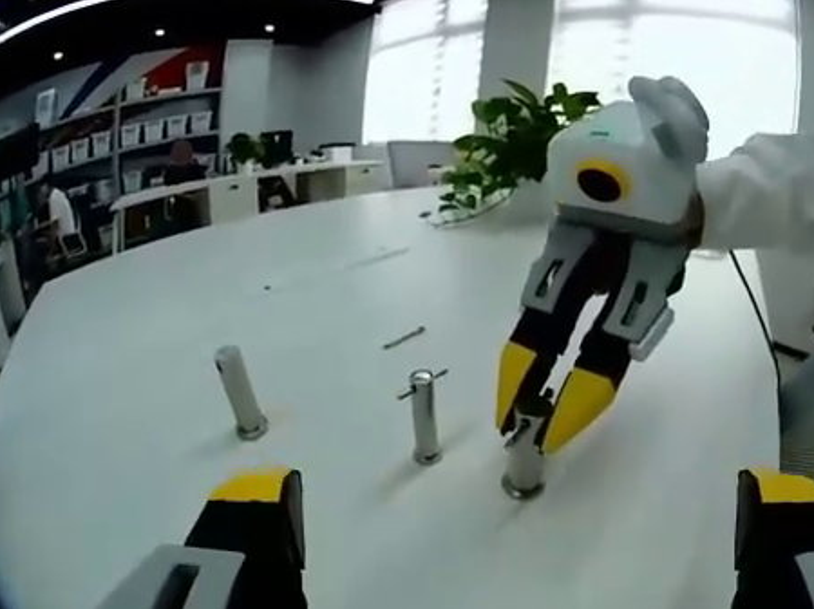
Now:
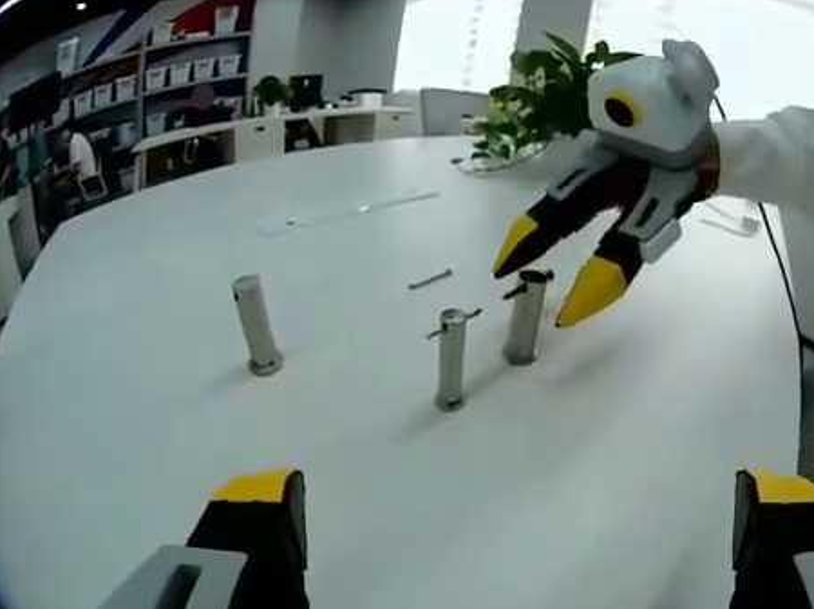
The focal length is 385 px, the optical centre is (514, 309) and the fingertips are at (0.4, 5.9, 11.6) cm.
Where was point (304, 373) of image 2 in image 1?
[289, 433]
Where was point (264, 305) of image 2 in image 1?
[246, 374]
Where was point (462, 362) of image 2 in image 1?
[434, 420]
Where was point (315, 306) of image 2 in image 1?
[295, 370]
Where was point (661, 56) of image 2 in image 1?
[629, 99]
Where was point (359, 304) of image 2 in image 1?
[335, 366]
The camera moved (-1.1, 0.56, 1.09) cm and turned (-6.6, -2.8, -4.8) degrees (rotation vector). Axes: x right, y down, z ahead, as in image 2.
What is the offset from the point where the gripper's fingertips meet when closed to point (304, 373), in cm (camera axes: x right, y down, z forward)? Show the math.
Same point in image 1: (289, 433)
Lens distortion: too large to triangulate
Estimated depth ≈ 22.7 cm
Right of the camera ≈ -14.0 cm
Down from the camera ≈ 4.2 cm
From the fingertips = (right, down, depth) - fingertips = (-14.0, 4.2, 22.7) - (0.4, 5.9, 11.6) = (-14.4, -1.7, 11.1) cm
Between the fingers? no
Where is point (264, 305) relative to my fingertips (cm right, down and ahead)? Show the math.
Same point in image 1: (246, 374)
Lens distortion: too large to triangulate
Estimated depth ≈ 20.7 cm
Right of the camera ≈ -15.9 cm
Down from the camera ≈ -0.2 cm
From the fingertips = (right, down, depth) - fingertips = (-15.9, -0.2, 20.7) - (0.4, 5.9, 11.6) = (-16.3, -6.1, 9.1) cm
Between the fingers? no
